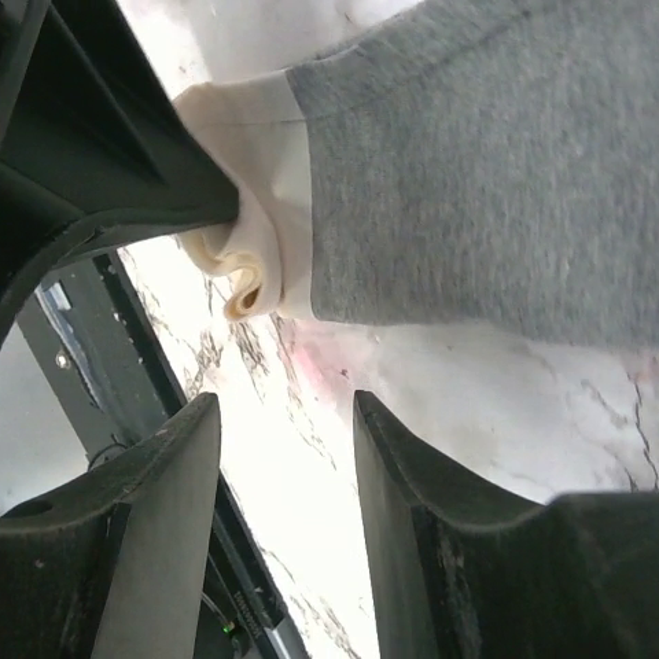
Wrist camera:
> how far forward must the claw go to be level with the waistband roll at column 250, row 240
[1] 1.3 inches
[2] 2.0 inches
[2] 2.0 inches
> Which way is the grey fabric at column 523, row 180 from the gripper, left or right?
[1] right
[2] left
[1] right
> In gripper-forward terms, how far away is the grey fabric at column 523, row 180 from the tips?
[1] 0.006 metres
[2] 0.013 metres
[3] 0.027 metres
[3] 0.027 metres
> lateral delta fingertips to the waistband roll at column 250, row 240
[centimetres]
1.1 centimetres to the left
